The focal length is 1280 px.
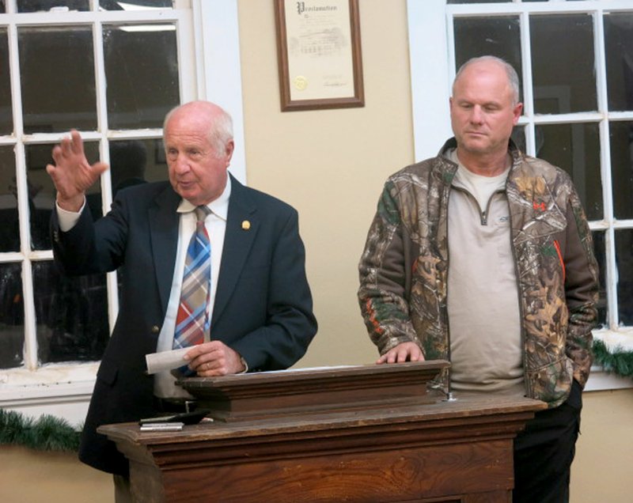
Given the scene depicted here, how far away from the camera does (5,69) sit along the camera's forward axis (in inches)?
184

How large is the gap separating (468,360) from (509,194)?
51 cm

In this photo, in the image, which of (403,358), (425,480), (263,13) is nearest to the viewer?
(425,480)

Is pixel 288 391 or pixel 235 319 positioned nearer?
pixel 288 391

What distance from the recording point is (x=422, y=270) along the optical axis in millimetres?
3822

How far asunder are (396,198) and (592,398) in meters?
1.48

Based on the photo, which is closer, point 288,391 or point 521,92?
point 288,391

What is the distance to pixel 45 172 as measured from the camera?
4.69 m

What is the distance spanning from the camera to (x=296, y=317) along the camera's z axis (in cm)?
365

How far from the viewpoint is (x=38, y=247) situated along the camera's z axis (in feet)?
15.4

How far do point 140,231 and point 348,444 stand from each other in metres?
1.06

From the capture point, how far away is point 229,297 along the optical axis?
3.57 meters

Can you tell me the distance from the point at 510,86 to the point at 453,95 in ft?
0.58

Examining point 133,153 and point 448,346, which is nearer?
point 448,346

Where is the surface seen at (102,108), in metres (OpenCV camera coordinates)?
(-0.78, -0.52, 4.69)

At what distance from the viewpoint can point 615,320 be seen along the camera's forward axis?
5043 millimetres

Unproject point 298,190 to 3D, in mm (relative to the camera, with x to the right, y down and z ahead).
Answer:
(-65, -223, 4668)

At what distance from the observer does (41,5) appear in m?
4.68

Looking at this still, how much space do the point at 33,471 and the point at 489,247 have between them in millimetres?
1877

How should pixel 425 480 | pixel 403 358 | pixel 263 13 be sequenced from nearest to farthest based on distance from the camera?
pixel 425 480, pixel 403 358, pixel 263 13

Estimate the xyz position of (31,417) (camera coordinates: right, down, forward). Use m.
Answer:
(-1.01, 0.59, 4.56)

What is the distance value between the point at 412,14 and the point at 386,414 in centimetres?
219

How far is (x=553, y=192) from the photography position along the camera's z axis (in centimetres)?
395
